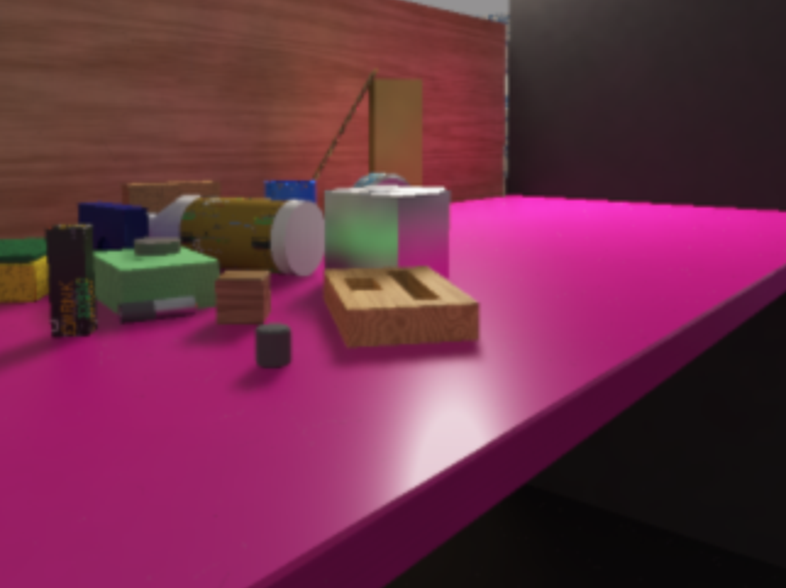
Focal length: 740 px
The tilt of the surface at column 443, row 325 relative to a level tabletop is 90°.
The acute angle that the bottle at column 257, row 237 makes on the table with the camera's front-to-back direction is 64°.
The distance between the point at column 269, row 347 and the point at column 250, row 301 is 10 cm.
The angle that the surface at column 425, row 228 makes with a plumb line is 0°.
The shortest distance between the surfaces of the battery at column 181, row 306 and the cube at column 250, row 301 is 2 cm.
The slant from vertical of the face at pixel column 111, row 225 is 1°.
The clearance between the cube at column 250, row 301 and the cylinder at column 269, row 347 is 8 cm.
